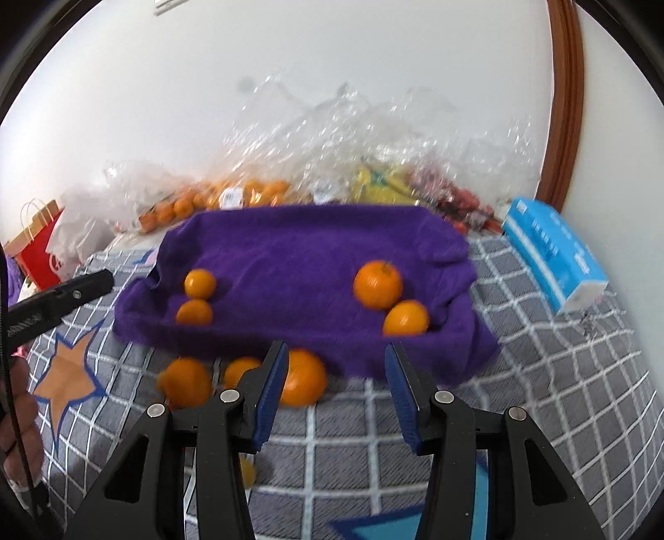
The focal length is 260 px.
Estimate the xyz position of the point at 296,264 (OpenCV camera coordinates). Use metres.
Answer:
(-0.046, -0.021, 0.287)

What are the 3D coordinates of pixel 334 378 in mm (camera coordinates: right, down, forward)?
(-2, 74, 191)

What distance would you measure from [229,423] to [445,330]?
173 millimetres

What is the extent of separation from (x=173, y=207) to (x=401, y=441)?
0.505 m

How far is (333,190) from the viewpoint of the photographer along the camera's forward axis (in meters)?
0.358

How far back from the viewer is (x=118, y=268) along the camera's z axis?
0.301 metres

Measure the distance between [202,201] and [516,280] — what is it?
1.692 feet

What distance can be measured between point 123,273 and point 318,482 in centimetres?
38.8

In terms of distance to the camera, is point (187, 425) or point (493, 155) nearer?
point (187, 425)

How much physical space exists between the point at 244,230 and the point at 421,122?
0.274m

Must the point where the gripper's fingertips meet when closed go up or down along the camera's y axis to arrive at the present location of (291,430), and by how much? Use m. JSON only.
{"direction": "down", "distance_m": 0.068}

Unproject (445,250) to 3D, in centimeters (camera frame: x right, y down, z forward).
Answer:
(10.1, -3.0, 22.0)

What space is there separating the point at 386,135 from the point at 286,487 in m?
0.403

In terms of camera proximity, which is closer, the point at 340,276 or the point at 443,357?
the point at 443,357

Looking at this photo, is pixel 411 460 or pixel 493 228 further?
pixel 493 228

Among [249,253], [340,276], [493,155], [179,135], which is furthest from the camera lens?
[179,135]

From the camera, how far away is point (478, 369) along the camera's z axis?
0.574 ft

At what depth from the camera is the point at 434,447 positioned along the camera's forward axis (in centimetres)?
6.3

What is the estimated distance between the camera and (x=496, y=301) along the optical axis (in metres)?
0.234

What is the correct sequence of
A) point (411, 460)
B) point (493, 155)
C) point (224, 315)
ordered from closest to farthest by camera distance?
point (411, 460) → point (224, 315) → point (493, 155)

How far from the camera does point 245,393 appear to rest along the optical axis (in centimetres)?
7.7

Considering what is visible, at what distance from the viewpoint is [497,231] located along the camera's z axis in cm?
32.0

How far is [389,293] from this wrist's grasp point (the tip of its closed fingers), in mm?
97

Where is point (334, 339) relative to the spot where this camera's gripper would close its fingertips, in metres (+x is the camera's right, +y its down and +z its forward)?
(-0.003, 0.003, 0.046)

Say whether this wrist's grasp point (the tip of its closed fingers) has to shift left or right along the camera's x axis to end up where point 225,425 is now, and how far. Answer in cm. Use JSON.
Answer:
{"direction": "left", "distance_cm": 3.3}

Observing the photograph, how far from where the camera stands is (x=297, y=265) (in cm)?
28.6

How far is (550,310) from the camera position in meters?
0.208
